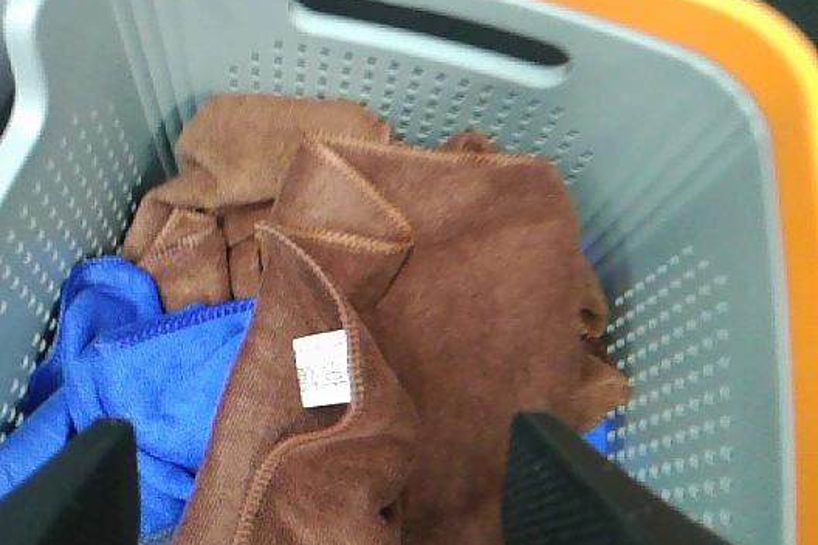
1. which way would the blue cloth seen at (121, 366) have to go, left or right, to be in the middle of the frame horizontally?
right
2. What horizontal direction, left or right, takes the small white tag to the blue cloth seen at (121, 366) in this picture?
left
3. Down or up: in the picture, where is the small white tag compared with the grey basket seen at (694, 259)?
down
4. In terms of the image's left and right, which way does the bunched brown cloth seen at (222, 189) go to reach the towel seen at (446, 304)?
right
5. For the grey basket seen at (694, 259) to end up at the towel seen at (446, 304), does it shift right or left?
left
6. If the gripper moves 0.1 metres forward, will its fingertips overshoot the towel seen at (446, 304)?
no
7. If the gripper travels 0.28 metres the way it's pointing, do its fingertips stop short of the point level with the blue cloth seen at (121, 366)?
no
